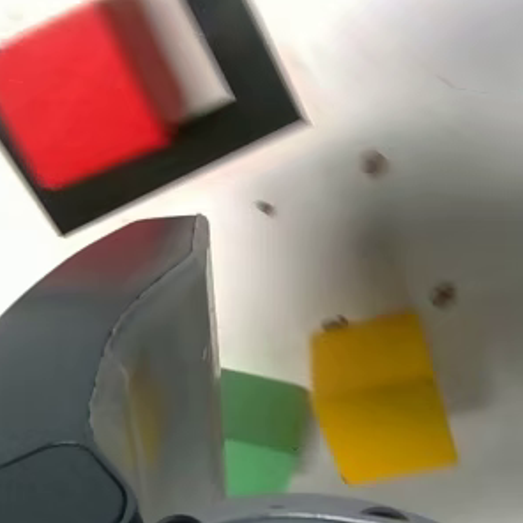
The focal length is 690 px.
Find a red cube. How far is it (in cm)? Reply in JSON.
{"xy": [83, 92], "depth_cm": 18.4}
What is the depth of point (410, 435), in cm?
22.4
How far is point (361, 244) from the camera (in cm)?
23.9
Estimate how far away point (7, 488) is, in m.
0.072
